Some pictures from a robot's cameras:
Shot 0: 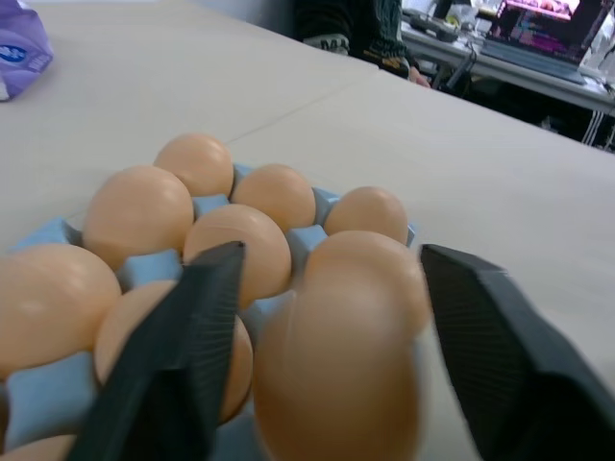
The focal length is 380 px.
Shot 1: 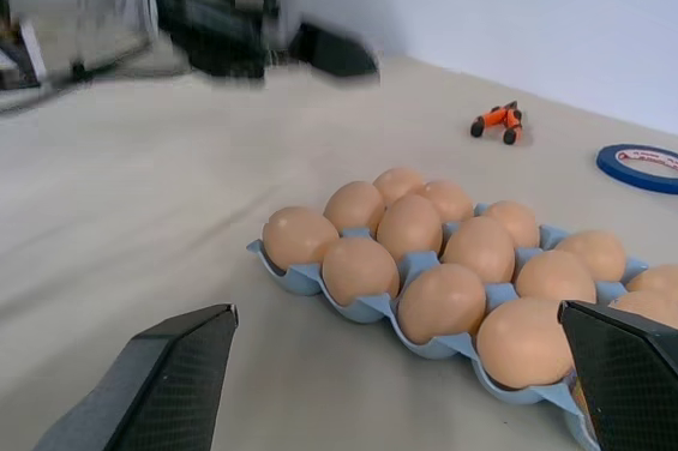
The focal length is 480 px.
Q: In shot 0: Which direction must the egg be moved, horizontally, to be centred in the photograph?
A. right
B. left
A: A
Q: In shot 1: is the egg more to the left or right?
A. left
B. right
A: B
